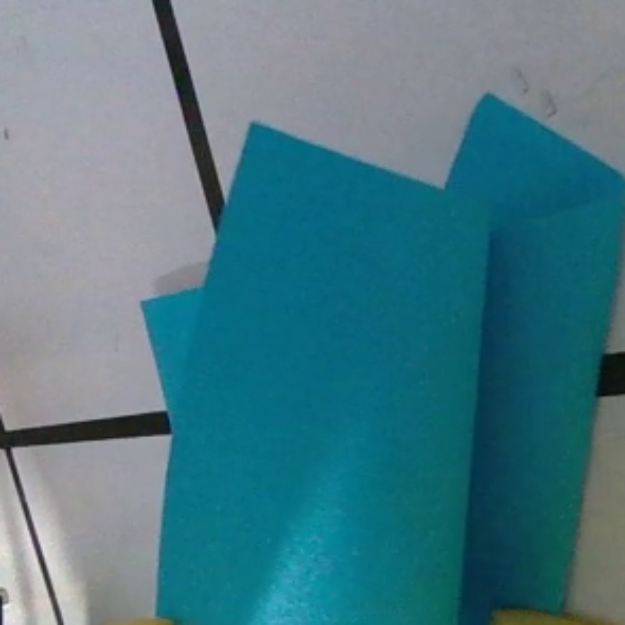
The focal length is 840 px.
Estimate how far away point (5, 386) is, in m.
0.18
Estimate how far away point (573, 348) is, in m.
0.08
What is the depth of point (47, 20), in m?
0.13
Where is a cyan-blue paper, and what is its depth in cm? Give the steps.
Pixel: (312, 549)
Endpoints: (168, 484), (466, 508)
Span in the image = √((466 − 168)² + (508 − 484)²) = 299 px
Physical span ≈ 3.0 cm
Depth = focal length × physical span / span in the image = 840 × 3.0 / 299 = 8.4 cm
